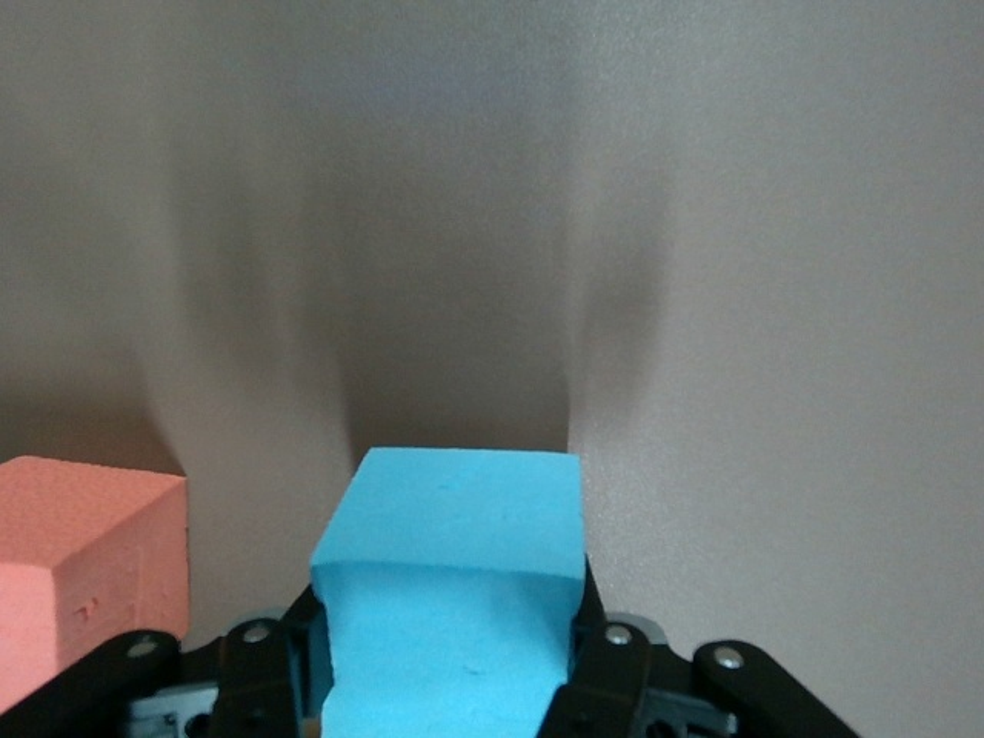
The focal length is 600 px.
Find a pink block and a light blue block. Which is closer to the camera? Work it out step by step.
Pink block: pixel (94, 537), depth ≈ 16.0 cm
Light blue block: pixel (449, 557), depth ≈ 12.5 cm
Depths: 12.5 < 16.0
Answer: light blue block
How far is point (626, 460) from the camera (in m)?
0.188
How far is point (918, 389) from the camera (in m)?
0.177
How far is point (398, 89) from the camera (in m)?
0.167
